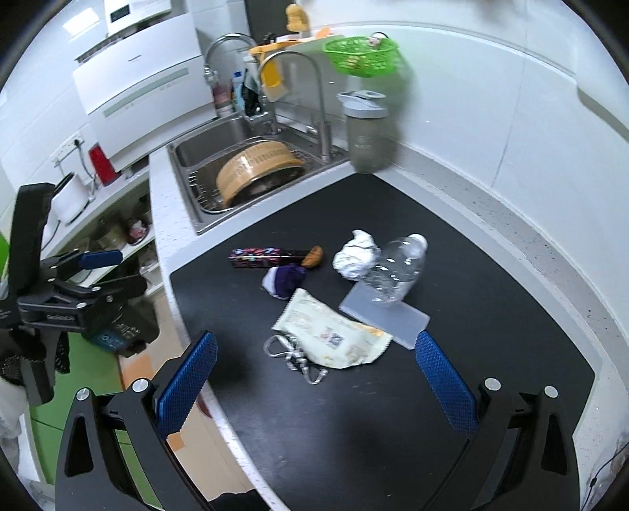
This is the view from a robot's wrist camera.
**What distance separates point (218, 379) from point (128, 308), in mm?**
approx. 1098 millimetres

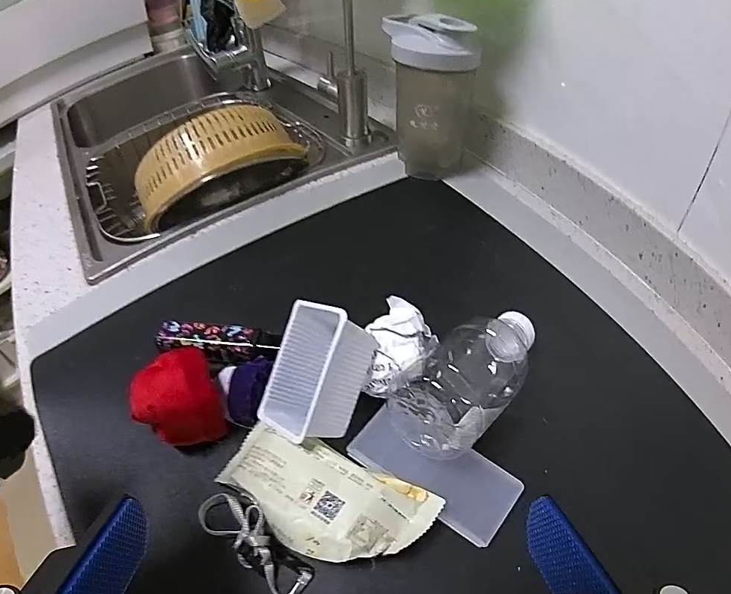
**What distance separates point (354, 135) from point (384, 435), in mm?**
approx. 391 millimetres

